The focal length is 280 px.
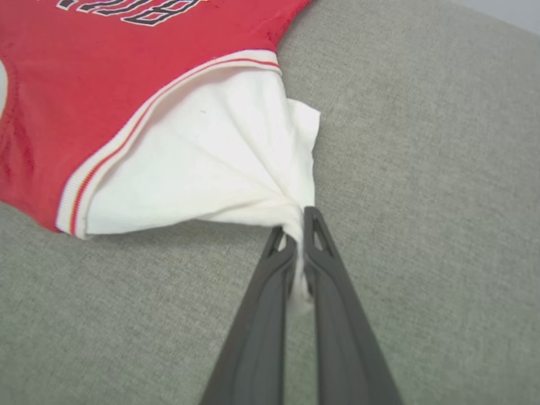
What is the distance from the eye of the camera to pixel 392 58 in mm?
203

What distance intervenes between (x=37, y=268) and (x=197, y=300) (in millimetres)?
86

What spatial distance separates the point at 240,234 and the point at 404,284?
9.0cm

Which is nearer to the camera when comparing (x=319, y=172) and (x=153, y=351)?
(x=153, y=351)

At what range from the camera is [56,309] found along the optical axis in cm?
14.2

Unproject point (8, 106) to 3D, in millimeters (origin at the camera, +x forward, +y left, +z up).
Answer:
(173, 160, 59)

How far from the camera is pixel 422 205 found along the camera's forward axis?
0.153m

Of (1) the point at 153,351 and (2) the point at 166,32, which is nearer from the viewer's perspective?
(1) the point at 153,351

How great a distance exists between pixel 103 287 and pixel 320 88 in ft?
0.576

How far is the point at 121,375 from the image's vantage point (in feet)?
0.427

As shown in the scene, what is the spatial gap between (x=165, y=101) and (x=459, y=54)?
0.235 meters

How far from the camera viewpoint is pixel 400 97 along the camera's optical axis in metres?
0.185

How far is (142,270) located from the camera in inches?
5.70

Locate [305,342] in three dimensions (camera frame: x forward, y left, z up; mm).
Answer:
(129, -17, -67)

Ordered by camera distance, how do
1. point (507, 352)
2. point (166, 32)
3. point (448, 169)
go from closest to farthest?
point (507, 352)
point (448, 169)
point (166, 32)

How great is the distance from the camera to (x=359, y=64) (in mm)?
198

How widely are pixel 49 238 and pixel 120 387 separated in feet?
0.281

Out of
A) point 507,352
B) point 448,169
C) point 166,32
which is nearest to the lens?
point 507,352

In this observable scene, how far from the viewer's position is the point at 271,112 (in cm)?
15.2

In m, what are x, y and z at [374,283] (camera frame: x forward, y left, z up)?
(0.138, -0.054, -0.042)

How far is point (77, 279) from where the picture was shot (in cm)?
14.6

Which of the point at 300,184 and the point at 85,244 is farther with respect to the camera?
the point at 85,244

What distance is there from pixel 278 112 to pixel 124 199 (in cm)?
9.2
